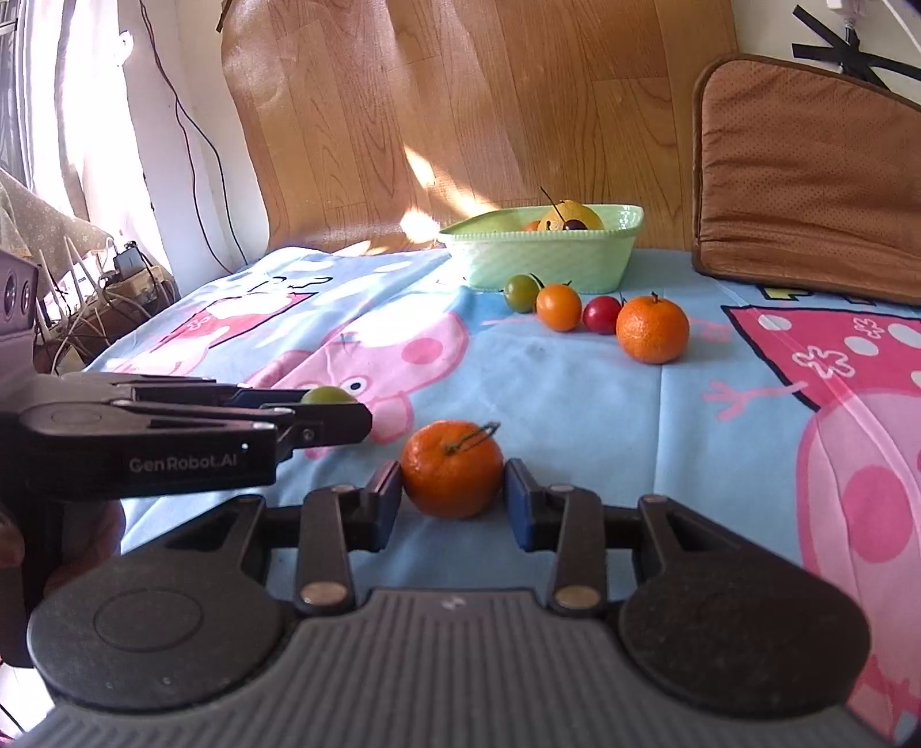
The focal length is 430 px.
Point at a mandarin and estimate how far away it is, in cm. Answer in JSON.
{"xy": [452, 469], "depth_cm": 13.3}
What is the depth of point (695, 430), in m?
0.170
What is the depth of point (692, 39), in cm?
30.1
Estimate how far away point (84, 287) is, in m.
0.610
